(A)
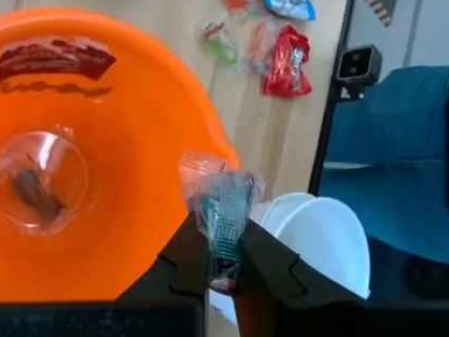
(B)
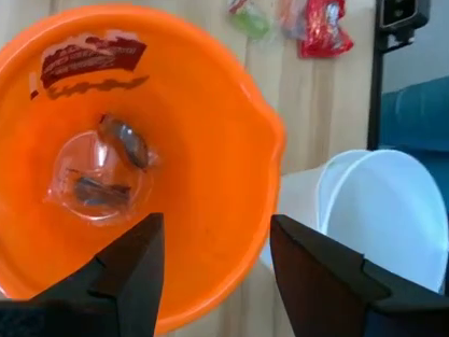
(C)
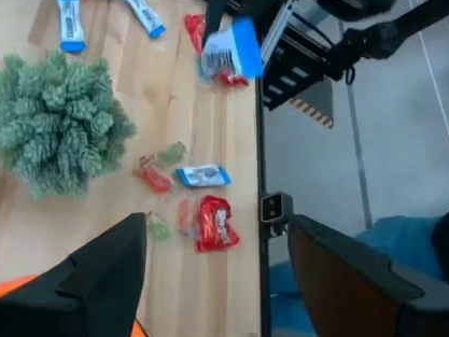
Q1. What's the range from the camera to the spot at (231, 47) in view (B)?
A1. 35.7 centimeters

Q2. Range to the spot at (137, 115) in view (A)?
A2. 23.0 centimeters

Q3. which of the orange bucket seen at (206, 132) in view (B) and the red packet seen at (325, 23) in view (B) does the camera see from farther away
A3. the red packet

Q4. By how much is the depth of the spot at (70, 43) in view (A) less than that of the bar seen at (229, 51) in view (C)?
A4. 5.7 centimeters

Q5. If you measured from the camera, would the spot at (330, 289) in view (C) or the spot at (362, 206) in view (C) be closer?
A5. the spot at (330, 289) in view (C)

